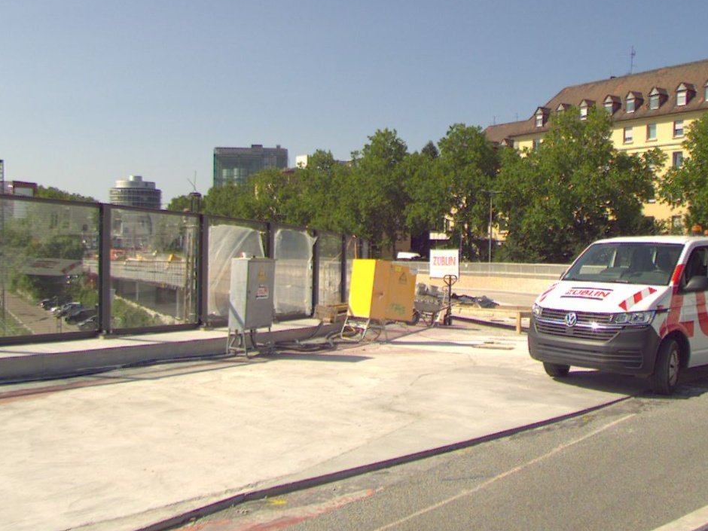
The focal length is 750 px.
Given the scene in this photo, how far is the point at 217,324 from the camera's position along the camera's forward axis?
496 inches

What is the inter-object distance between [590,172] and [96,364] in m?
64.0

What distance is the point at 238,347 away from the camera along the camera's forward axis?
11097mm

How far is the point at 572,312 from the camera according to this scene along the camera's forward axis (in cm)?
951

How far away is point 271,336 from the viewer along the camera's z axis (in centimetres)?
1192

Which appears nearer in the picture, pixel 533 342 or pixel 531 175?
pixel 533 342

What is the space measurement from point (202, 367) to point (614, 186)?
209 ft

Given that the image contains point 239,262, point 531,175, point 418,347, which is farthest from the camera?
point 531,175

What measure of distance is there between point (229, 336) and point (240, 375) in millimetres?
1927

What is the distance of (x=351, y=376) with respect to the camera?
9679 mm

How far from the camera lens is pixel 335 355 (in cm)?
1161

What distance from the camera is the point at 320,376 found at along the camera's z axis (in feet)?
31.6

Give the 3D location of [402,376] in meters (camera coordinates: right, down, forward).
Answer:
(0.65, 1.41, 9.84)

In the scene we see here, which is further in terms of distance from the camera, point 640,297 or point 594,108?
point 594,108

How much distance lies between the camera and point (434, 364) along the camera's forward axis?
11062 millimetres

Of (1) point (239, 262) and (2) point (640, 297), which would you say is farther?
(1) point (239, 262)

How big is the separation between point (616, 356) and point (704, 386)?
1.58 m

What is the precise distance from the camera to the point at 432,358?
11.6 m

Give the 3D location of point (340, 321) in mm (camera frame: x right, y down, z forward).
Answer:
(-254, 1113, 15255)

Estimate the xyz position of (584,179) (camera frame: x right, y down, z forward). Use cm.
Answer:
(2098, -748, 6747)

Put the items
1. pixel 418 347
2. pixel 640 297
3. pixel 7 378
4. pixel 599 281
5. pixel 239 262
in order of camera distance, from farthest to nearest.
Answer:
pixel 418 347 > pixel 239 262 > pixel 599 281 > pixel 640 297 > pixel 7 378

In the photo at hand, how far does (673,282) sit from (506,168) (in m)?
69.0

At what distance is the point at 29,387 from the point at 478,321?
1402 cm
